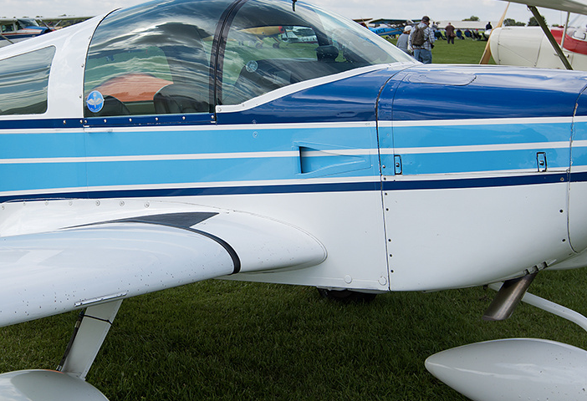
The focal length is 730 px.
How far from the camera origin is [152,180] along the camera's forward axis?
3.67 meters

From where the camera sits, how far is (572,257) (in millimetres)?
3429

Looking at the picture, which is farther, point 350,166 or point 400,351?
point 400,351

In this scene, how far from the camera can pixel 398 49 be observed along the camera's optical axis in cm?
409

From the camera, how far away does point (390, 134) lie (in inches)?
131

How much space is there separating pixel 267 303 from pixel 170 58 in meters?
2.19

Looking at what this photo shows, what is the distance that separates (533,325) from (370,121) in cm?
231

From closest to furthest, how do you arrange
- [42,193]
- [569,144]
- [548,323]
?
[569,144]
[42,193]
[548,323]

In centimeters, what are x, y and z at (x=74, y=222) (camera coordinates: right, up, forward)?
(-117, -12, 376)

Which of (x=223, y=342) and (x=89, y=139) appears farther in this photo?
(x=223, y=342)

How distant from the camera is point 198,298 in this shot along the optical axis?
5250 mm

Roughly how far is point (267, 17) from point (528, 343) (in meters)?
2.06

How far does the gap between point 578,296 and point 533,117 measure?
109 inches

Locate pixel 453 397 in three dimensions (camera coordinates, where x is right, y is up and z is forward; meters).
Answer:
(0.82, -1.04, 3.99)

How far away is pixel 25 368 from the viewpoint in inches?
160

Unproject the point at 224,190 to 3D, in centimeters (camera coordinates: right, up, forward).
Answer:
(-34, 5, 356)

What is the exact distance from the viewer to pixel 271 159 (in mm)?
3475

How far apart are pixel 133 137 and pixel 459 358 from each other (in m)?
1.96

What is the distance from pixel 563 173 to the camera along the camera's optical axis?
126 inches

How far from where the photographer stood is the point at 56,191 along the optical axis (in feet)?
12.6

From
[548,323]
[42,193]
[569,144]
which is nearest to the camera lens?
[569,144]

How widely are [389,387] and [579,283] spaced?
2478 mm

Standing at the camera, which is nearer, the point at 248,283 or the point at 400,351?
the point at 400,351
